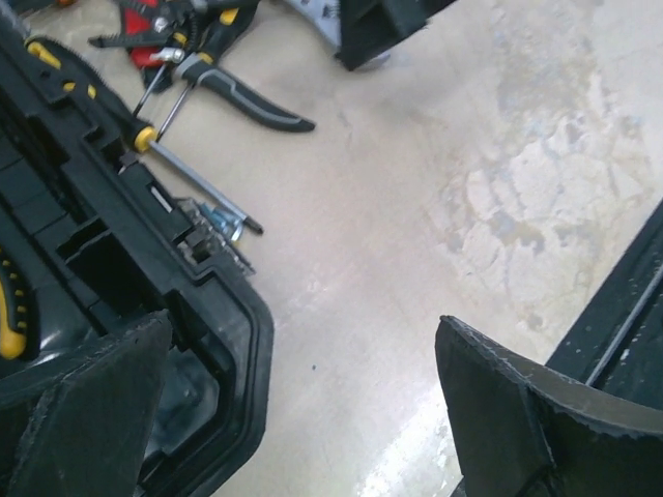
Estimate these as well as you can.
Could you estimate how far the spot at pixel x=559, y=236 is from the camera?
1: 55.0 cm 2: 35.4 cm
2
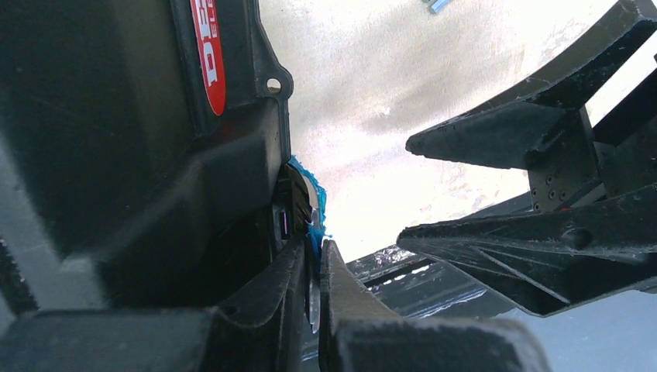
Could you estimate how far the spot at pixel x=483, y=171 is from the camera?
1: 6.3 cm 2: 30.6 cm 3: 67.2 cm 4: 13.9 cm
2
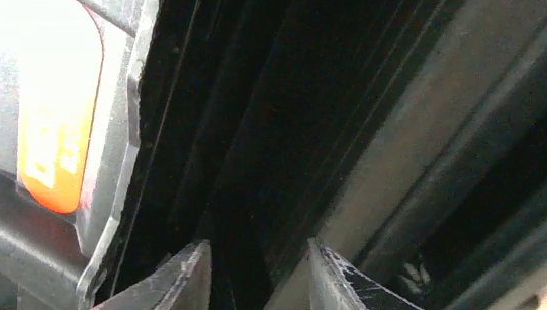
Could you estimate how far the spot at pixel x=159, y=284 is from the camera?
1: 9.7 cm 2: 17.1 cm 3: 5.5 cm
1
